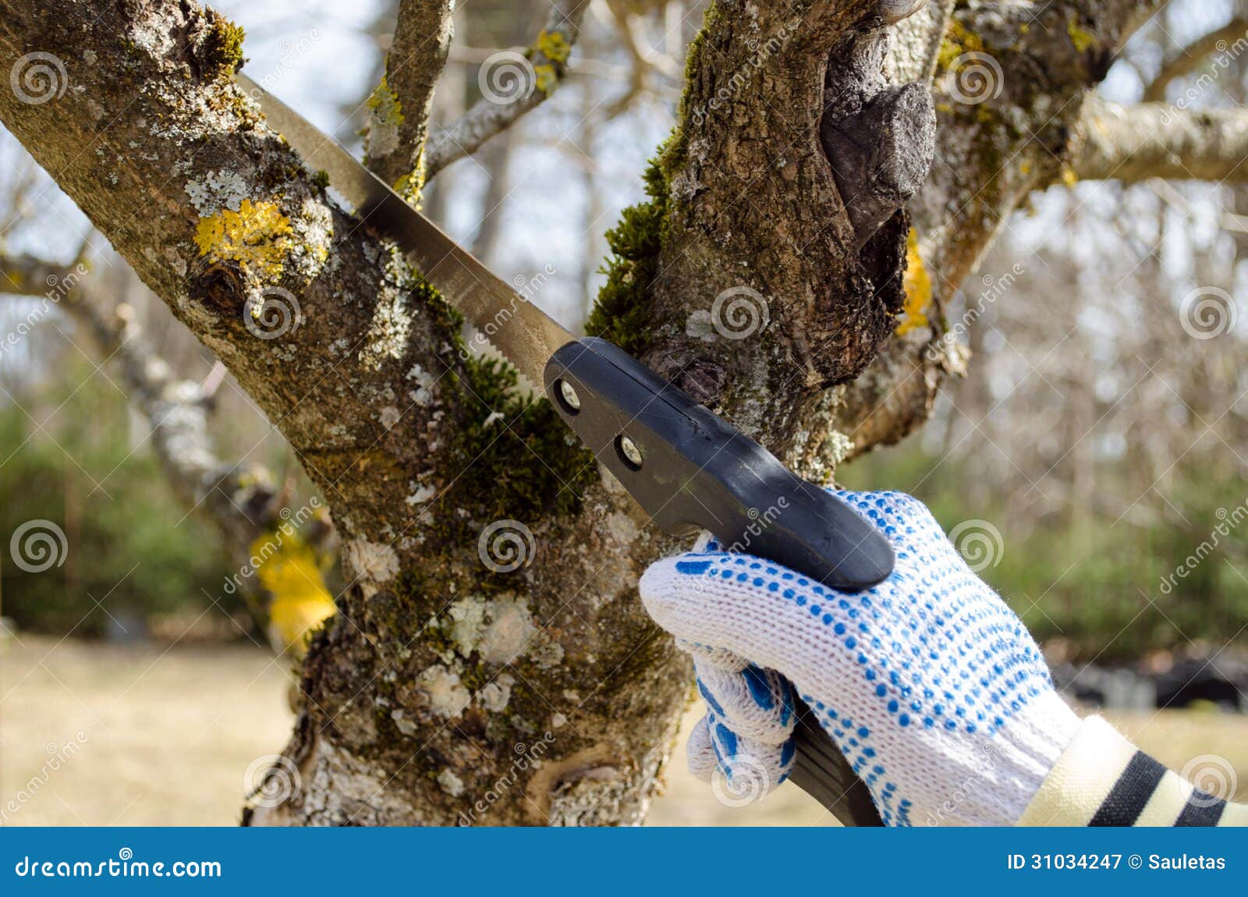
Need the closer of the white knit glove at pixel (x=869, y=675) and the saw blade to the camera.
The nearer one is the white knit glove.

Can you tell how far the hand saw is from the camera?
I'd estimate 17.1 inches.

Quick one: depth of the surface at (x=703, y=476)?
The depth is 16.5 inches.

Report the depth value at the surface at (x=845, y=599).
15.6 inches or so.

In this picture, how far from the camera is the surface at (x=666, y=412)?
Its depth is about 17.0 inches.

What's the straight distance from the surface at (x=666, y=412) over to the saw blade at pixel (x=423, y=243)?
Somewhere around 4.9 inches.

